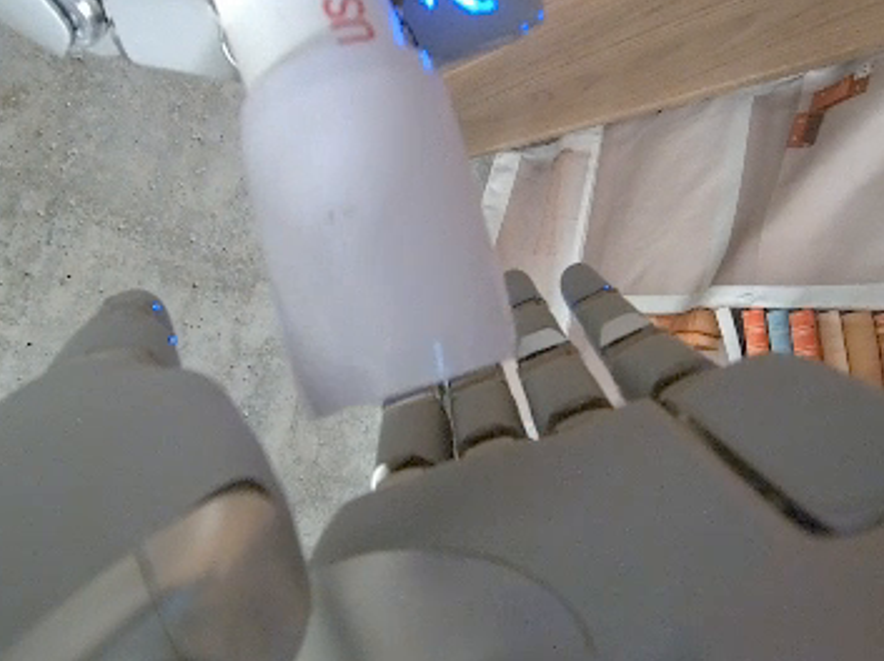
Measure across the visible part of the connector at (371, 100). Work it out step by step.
Real size ≈ 3.1 cm
Endpoints: (242, 132), (442, 83)
Apparent size = sqrt((442 - 242)^2 + (132 - 83)^2) = 206 px
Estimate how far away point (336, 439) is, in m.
0.839
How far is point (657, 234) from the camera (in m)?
0.604
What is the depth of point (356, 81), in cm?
7.8
